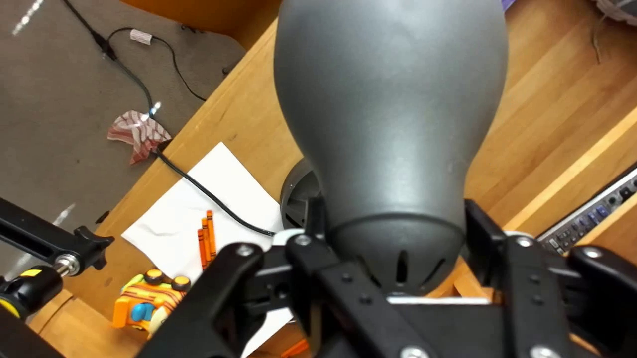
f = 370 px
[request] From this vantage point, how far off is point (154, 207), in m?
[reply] 0.554 metres
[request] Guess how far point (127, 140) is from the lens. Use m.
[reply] 1.224 metres
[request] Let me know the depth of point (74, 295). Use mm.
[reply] 589 millimetres
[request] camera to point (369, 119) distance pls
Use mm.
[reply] 140 millimetres
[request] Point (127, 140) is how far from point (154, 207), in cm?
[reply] 79.8 centimetres
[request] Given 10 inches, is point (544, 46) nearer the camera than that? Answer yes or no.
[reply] No
